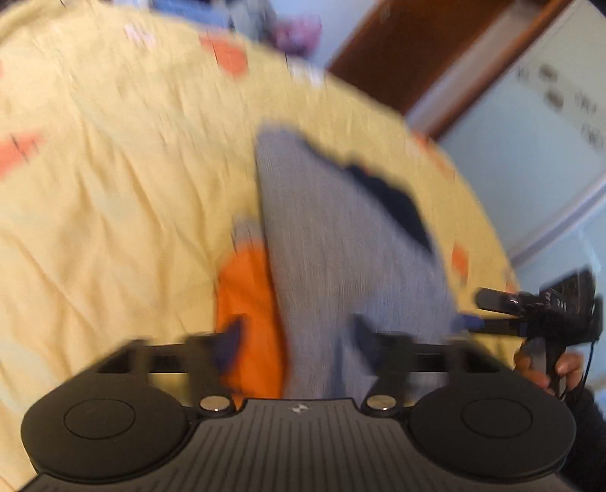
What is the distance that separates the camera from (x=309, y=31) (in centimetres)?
146.0

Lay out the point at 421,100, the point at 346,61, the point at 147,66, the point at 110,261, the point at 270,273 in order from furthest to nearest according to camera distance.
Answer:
the point at 421,100 → the point at 346,61 → the point at 147,66 → the point at 270,273 → the point at 110,261

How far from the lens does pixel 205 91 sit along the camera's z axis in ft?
1.006

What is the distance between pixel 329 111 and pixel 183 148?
32.2 cm

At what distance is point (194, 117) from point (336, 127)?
0.843 ft

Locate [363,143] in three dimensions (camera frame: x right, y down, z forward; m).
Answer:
(0.115, -0.191, 0.467)

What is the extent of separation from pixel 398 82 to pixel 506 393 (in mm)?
2624

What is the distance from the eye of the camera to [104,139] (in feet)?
0.619

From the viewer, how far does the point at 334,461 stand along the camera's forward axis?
0.042 metres

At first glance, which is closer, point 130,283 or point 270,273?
point 130,283

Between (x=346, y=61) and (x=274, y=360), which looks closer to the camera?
(x=274, y=360)

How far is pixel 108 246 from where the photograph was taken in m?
0.153

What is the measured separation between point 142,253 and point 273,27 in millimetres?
1929

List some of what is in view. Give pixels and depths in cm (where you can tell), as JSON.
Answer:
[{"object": "yellow bedsheet", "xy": [113, 189], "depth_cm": 17.3}, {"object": "grey garment", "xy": [341, 235]}]

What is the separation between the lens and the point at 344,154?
0.402 m

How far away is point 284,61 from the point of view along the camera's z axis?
50.7cm

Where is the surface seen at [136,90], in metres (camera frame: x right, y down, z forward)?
(-0.177, -0.176, 0.235)

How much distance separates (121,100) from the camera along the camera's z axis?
21.8 centimetres
